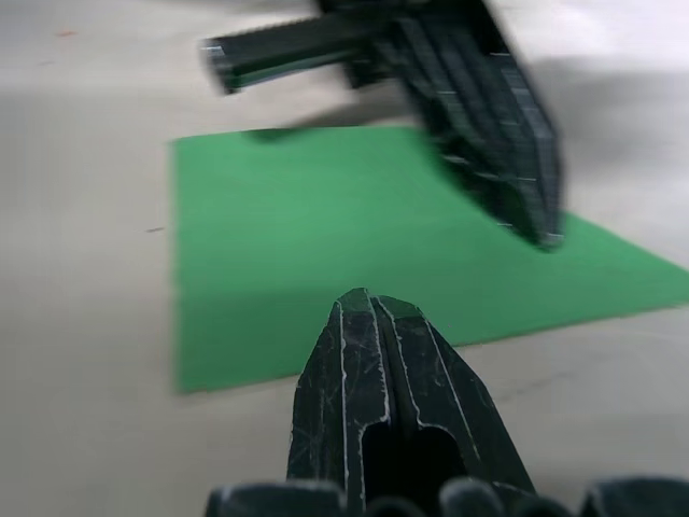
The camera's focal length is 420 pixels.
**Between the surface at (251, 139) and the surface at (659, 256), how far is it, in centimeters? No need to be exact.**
It comes to 13 cm.

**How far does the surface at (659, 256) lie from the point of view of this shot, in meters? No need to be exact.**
The camera is 0.12 m from the surface at (659, 256).

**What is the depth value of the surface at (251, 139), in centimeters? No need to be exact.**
Approximately 13 cm.

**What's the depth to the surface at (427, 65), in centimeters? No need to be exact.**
The surface at (427, 65) sits about 12 cm away.

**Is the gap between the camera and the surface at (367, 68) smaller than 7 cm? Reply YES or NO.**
NO

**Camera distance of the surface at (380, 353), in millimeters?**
Looks like 69 mm.

